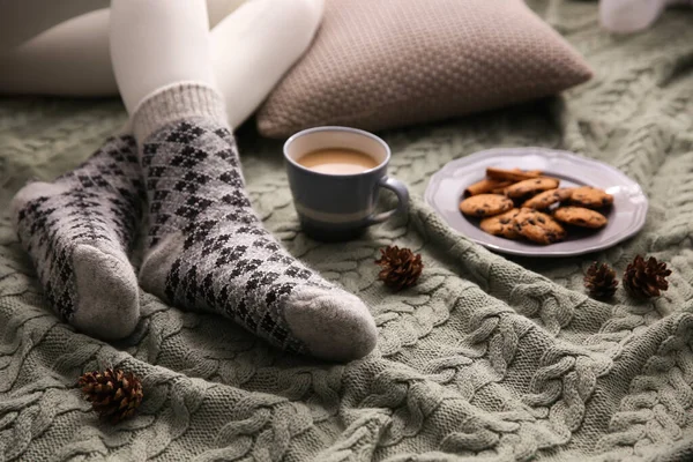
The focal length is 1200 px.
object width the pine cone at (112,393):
4 centimeters
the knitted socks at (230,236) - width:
10 centimeters
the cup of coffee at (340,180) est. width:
9 centimeters
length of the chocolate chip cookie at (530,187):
5 centimeters
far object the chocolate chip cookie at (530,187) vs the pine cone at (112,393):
the chocolate chip cookie
